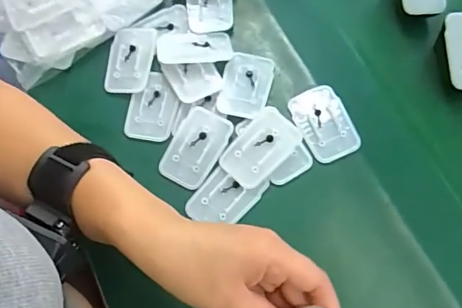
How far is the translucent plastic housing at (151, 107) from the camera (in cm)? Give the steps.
Opposite edges: (160, 73), (144, 141)
True size ~ 6.4 cm
Size in the image = sqrt((160 - 144)**2 + (141 - 73)**2) = 70 px
Focal length ~ 430 px
Depth = focal length * true size / size in the image = 430 * 6.4 / 70 = 39.3 cm
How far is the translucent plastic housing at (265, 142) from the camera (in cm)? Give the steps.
Opposite edges: (287, 119), (233, 178)
True size ~ 7.0 cm
Size in the image = sqrt((287 - 233)**2 + (178 - 119)**2) = 80 px
Depth = focal length * true size / size in the image = 430 * 7.0 / 80 = 37.6 cm
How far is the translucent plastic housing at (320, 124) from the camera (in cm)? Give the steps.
Opposite edges: (306, 90), (342, 158)
True size ~ 6.8 cm
Size in the image = sqrt((342 - 306)**2 + (158 - 90)**2) = 77 px
Depth = focal length * true size / size in the image = 430 * 6.8 / 77 = 38.0 cm
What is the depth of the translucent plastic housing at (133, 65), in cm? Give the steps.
Opposite edges: (136, 27), (124, 94)
True size ~ 6.4 cm
Size in the image = sqrt((136 - 124)**2 + (94 - 27)**2) = 68 px
Depth = focal length * true size / size in the image = 430 * 6.4 / 68 = 40.5 cm
